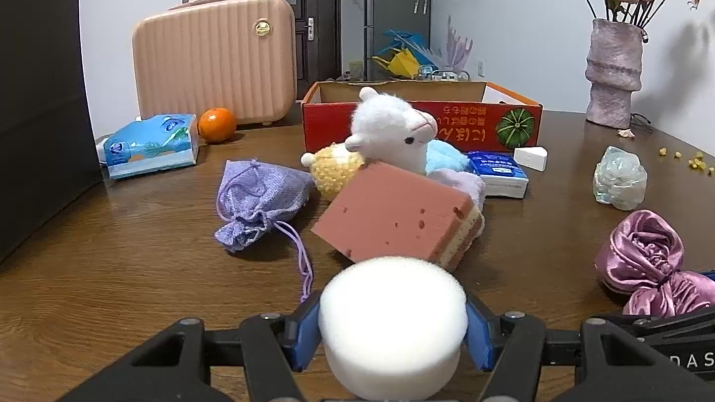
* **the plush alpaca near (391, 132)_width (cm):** 5.8
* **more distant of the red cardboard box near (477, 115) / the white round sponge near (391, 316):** red cardboard box
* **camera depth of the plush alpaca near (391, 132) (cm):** 25.4
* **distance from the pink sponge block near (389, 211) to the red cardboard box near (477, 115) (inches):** 11.3
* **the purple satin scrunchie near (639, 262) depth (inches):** 7.5
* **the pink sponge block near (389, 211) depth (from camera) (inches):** 9.2
